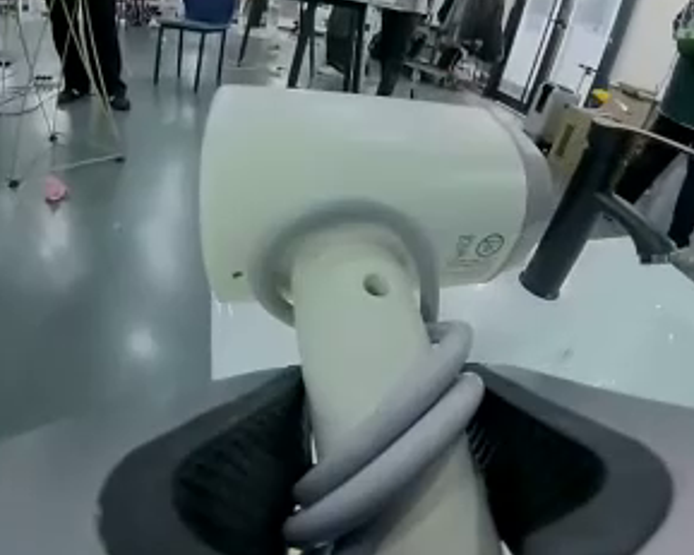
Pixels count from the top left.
Along the camera's viewing axis, pixel x=575, y=104 is 2.123 m out.
Measured from the camera, the closer of pixel x=85, y=85 and pixel x=505, y=152 is pixel x=505, y=152.
Along the camera's viewing axis, pixel x=651, y=200 is 1.758 m out.
Along the depth axis, pixel x=63, y=342 lies beyond pixel x=637, y=327 by 0.368 m.
Seen from the camera, pixel x=145, y=279 lies at a depth of 0.856 m.
